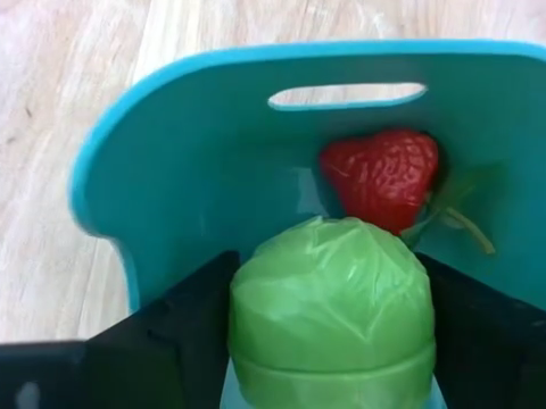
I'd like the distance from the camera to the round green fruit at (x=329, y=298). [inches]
2.8
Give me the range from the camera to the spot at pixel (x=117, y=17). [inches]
4.4
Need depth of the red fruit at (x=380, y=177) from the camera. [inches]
3.8
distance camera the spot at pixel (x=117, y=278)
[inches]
4.5
